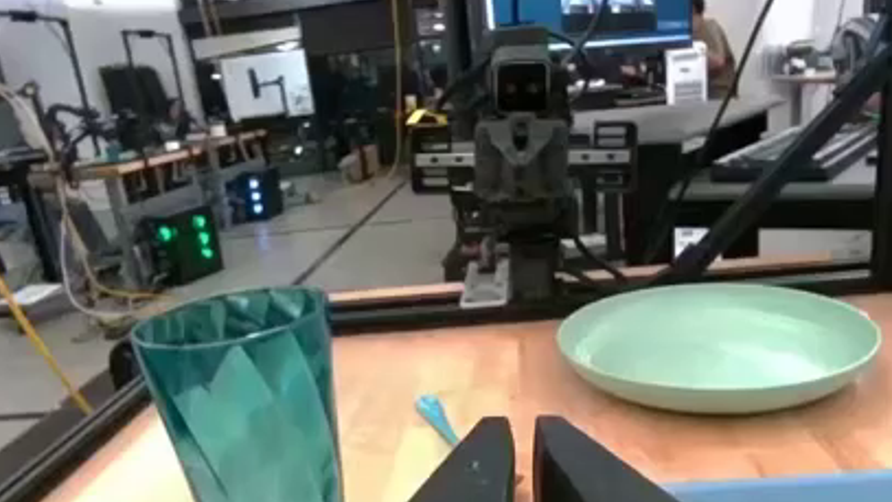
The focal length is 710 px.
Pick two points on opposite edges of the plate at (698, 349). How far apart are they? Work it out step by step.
Real size ≈ 23.5 cm
Edge pixels: (562, 349), (877, 349)
Apparent size = 877 - 562 = 315 px
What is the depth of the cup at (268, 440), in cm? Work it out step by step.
Real size ≈ 7.2 cm
Edge pixels: (176, 448), (335, 435)
Apparent size = √((335 - 176)² + (448 - 435)²) = 160 px
Depth = focal length · real size / apparent size = 710 · 7.2 / 160 = 31.9 cm
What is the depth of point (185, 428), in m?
0.31
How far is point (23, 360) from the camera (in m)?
3.80
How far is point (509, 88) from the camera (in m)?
0.59
